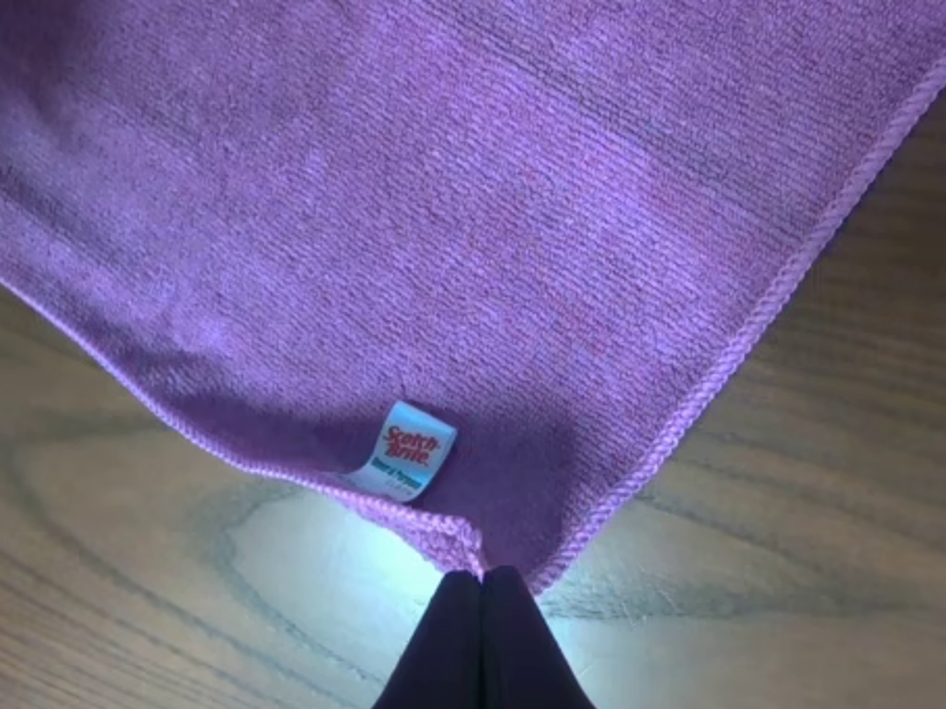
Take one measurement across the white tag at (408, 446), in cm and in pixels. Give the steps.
Actual size ≈ 2.6 cm
Opposite edges: (375, 493), (432, 415)
Size in pixels = √((432 - 375)² + (493 - 415)²) = 97 px
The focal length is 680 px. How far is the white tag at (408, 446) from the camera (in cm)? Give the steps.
Distance from the camera = focal length × actual size / size in pixels = 680 × 2.6 / 97 = 18.2 cm
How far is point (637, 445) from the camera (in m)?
0.170
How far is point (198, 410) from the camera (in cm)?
20.6
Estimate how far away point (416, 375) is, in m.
0.187
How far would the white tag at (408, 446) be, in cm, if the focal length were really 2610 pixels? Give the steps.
Distance from the camera = focal length × actual size / size in pixels = 2610 × 2.6 / 97 = 70.0 cm
